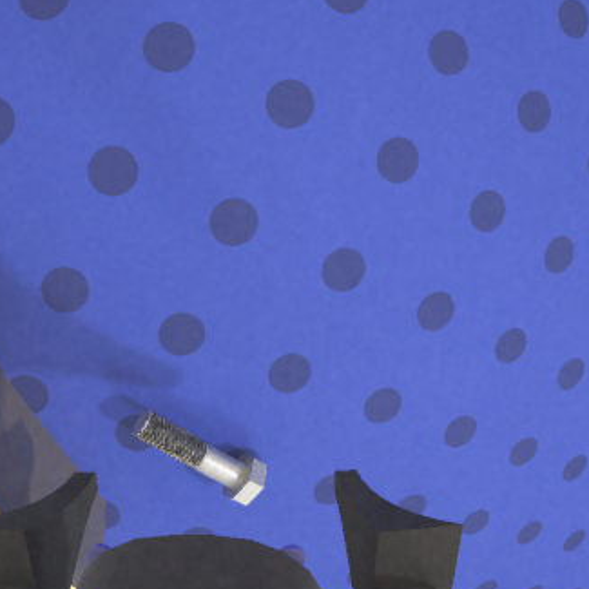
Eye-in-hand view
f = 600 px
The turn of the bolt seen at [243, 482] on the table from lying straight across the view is 40 degrees.
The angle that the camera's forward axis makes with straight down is 24 degrees.
